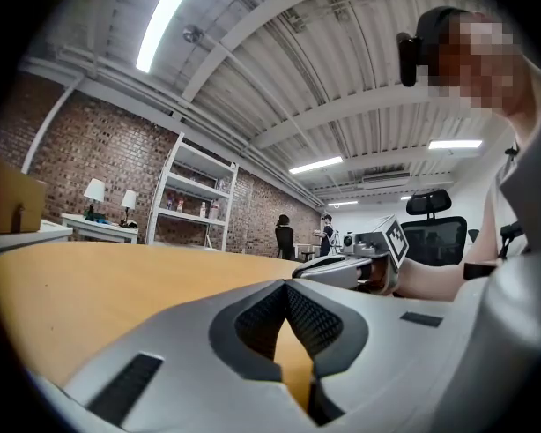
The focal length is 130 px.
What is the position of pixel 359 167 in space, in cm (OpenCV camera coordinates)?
(213.0, -115.8, 267.6)

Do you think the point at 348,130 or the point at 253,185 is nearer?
the point at 348,130

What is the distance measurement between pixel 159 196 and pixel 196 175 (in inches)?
39.36

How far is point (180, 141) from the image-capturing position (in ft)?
4.174

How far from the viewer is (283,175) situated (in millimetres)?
3323

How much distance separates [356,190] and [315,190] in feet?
4.628

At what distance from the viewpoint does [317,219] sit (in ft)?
18.508

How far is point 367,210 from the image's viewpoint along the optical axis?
13.395ft

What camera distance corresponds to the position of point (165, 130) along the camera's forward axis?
154.4cm

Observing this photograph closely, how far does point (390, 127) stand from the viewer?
1584mm

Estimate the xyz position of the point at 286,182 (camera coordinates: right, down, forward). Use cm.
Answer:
(46.3, -96.1, 370.7)

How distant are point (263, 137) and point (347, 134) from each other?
1656 millimetres

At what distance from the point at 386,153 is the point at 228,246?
3919 millimetres

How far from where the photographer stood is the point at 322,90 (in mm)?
1346

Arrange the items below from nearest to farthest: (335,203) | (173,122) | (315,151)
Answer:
(173,122), (315,151), (335,203)

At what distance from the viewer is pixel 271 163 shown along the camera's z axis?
2.771 metres

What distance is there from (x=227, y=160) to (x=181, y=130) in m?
1.012

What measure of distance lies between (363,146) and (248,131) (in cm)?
248.4

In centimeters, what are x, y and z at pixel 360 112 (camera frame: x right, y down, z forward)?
(123.5, -144.8, 130.5)

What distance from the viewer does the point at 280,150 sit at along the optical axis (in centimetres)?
294.5

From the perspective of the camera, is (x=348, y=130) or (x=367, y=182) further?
(x=367, y=182)

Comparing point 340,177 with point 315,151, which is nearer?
point 315,151

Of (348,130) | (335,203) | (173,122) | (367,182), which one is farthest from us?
(335,203)
